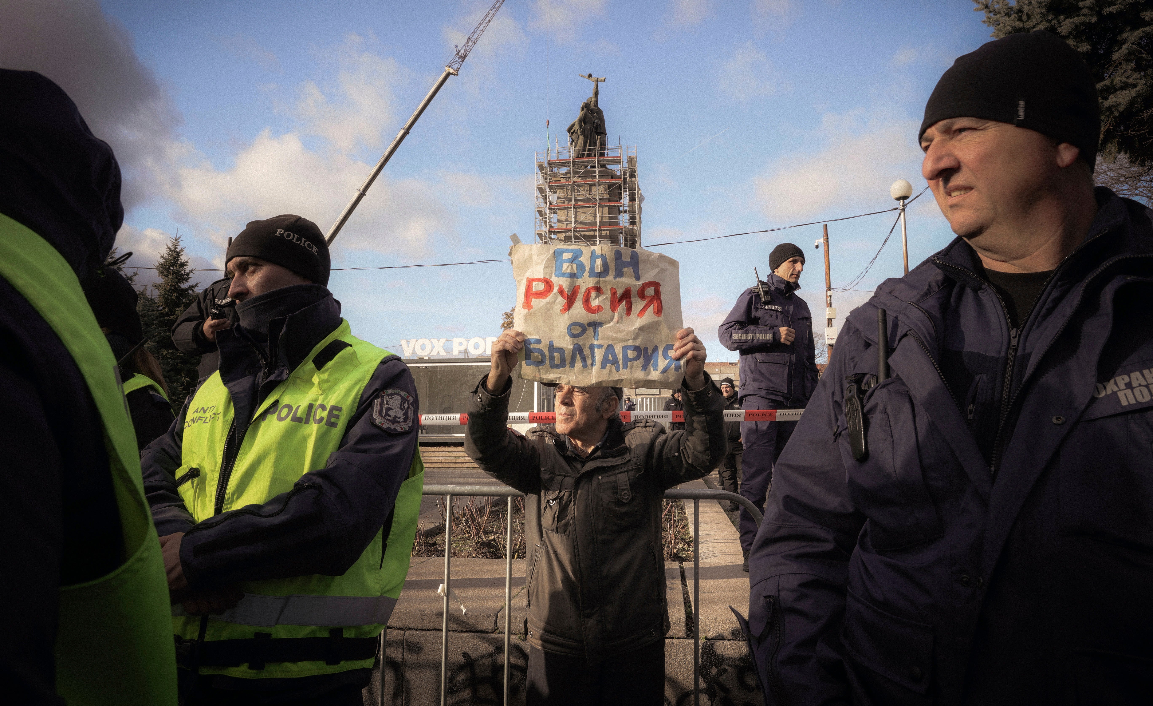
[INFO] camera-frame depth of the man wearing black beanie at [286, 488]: 1.53 m
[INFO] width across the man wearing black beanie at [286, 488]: 0.58 m
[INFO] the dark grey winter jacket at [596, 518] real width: 0.54 m
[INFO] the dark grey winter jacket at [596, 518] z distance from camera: 1.97 m
